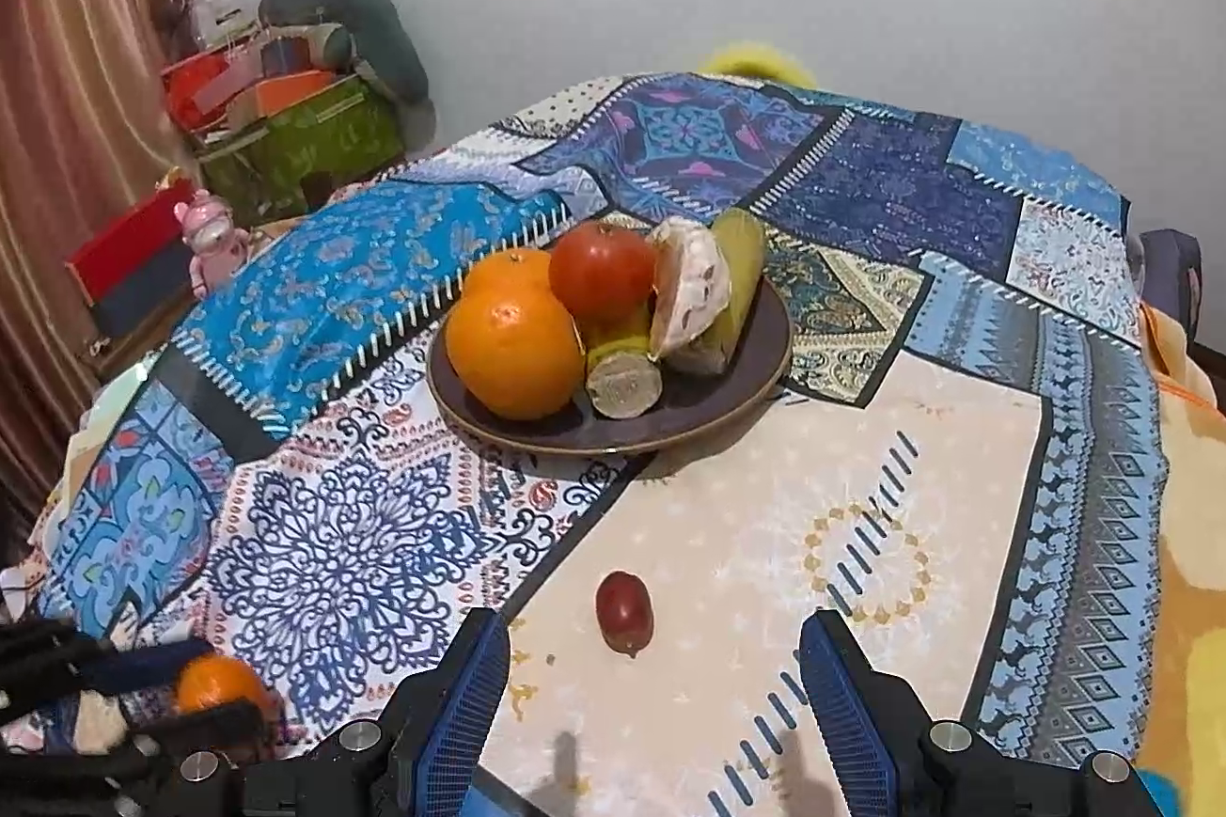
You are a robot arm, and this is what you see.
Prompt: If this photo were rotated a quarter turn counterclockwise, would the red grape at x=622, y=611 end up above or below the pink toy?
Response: Above.

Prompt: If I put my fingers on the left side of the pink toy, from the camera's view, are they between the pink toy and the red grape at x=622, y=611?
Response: No.

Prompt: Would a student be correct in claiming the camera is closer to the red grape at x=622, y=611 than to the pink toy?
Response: Yes.

